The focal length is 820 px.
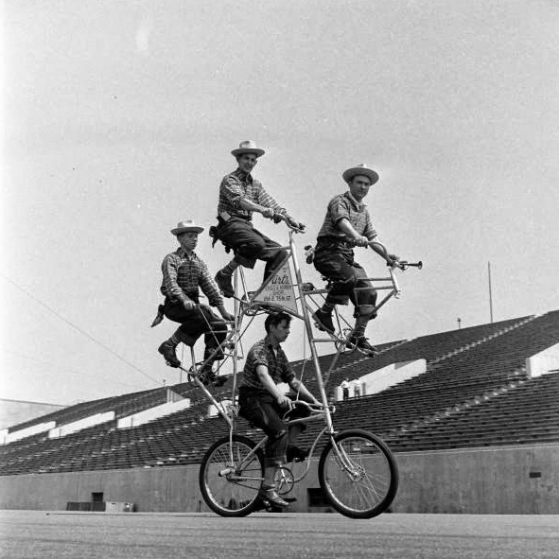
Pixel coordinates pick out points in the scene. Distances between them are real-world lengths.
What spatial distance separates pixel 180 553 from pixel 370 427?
12188 millimetres

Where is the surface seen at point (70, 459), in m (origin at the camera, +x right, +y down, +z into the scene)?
(-5.56, 4.78, 21.94)

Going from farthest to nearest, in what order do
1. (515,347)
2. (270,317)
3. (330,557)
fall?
(515,347) > (270,317) > (330,557)

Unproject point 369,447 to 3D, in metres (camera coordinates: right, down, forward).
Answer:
(0.64, 1.20, 5.89)

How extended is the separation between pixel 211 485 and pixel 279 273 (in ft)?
6.42

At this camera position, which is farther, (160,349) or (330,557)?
(160,349)

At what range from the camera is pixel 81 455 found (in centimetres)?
2201

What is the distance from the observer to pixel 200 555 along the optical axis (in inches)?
104

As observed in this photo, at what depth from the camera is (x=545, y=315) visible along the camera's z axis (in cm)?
2658

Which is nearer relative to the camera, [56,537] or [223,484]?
[56,537]

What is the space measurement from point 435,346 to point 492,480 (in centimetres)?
1566

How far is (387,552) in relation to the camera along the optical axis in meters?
2.76

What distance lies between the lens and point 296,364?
29075mm

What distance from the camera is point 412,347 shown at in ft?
89.3

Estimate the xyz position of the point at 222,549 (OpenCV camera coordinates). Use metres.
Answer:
(-0.20, 0.95, 2.89)

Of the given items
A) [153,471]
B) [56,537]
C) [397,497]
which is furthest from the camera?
[153,471]

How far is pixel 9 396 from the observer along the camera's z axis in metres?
49.1

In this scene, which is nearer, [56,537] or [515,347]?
[56,537]

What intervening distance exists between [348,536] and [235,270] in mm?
4715

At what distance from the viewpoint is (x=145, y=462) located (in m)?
17.3

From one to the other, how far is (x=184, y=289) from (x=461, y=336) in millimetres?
19858

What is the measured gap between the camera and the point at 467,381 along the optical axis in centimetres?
1640

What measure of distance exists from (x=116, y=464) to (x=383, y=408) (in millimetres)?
6303
